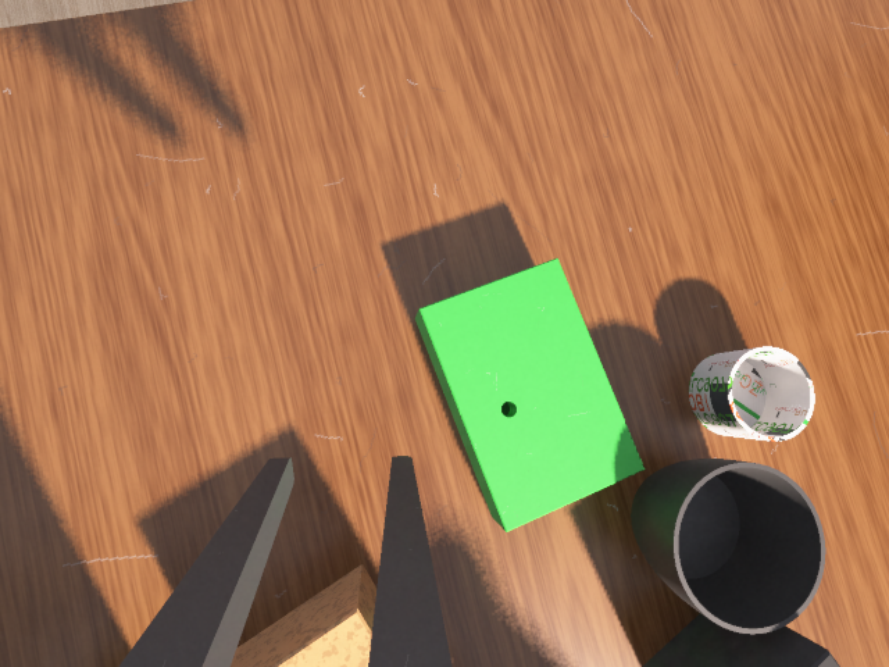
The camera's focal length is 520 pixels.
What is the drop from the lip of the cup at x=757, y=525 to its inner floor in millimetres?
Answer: 36 mm
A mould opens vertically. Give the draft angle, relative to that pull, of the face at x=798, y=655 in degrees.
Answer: 0°
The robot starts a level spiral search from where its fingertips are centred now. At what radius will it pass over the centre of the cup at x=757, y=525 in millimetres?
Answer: 140 mm
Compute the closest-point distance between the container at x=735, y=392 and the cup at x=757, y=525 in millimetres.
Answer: 13 mm
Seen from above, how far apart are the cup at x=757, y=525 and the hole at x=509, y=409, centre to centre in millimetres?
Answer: 92 mm
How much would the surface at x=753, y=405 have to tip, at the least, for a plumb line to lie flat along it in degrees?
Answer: 90°
